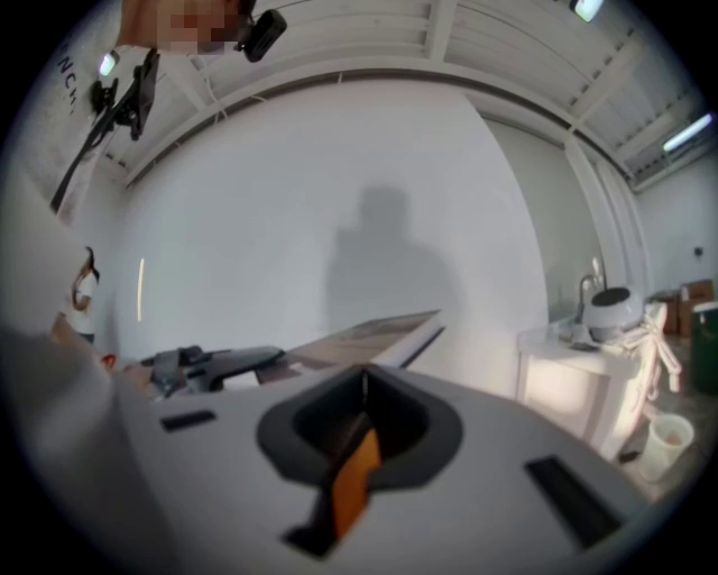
Query: Tell me the distance from the viewpoint to the surface at (x=407, y=264).
[A] 25.6 in
[B] 244.9 in
[C] 54.4 in
[D] 115.4 in
Result: [A]
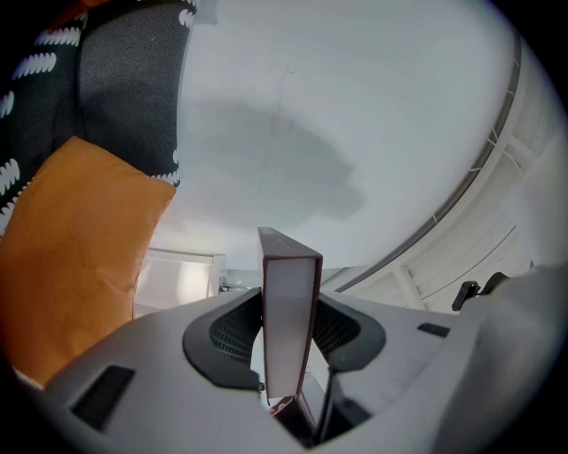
Query: Tell me the distance from the viewpoint to the surface at (x=178, y=238).
[A] 17.3 in
[B] 26.2 in
Result: [B]
